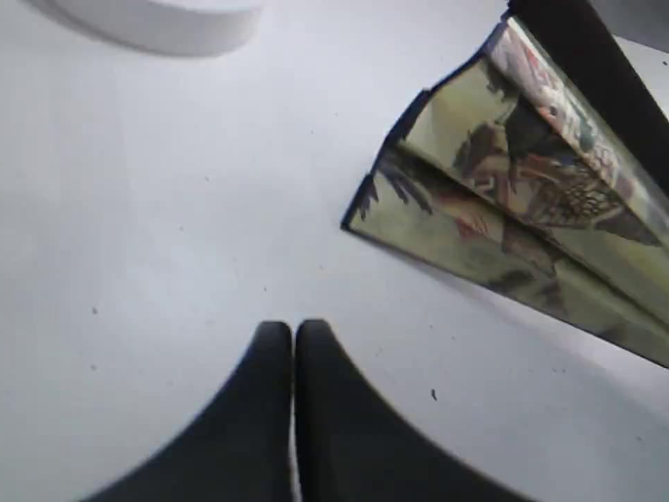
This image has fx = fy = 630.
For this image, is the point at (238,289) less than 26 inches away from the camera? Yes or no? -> yes
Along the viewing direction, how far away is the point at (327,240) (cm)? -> I'd say 32 centimetres.
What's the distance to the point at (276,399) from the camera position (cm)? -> About 9 centimetres.
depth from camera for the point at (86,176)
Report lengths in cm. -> I'd say 28 centimetres.
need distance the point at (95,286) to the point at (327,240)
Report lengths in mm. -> Roughly 119 millimetres.
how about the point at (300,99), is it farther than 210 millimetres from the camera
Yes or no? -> yes
